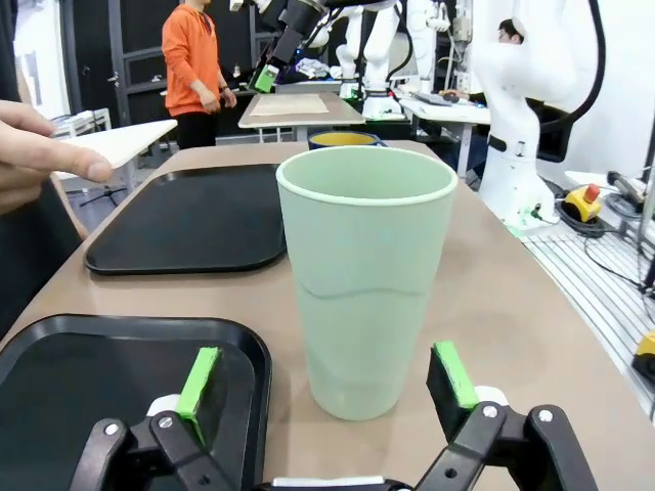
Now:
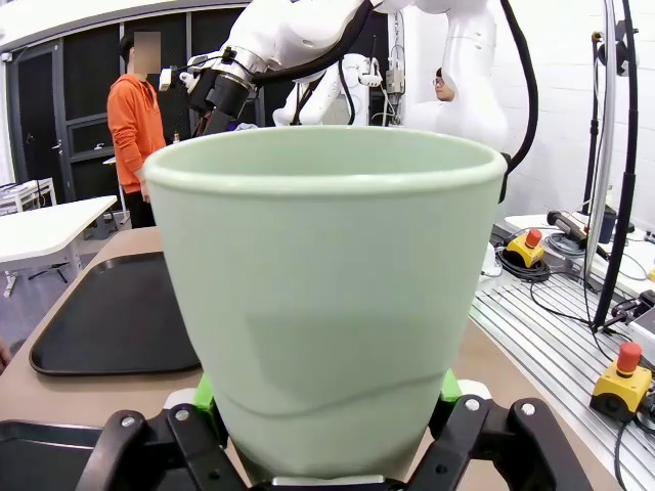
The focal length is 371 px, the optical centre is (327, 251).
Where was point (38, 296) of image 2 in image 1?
[89, 221]
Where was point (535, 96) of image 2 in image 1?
[603, 52]
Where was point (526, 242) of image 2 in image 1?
[584, 197]
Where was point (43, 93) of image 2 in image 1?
[99, 27]
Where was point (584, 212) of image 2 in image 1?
[644, 178]
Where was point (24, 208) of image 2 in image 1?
[78, 136]
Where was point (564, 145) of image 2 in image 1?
[627, 113]
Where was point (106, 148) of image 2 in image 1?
[164, 80]
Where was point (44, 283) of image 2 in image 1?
[95, 210]
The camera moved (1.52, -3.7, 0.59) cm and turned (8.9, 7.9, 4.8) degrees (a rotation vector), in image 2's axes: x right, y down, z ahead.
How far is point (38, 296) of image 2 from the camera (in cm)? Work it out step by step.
Same point in image 1: (89, 221)
Lens distortion: too large to triangulate
Depth ≈ 225.2 cm
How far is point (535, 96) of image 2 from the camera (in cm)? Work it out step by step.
Same point in image 1: (603, 52)
Lens distortion: too large to triangulate
Depth ≈ 63.0 cm
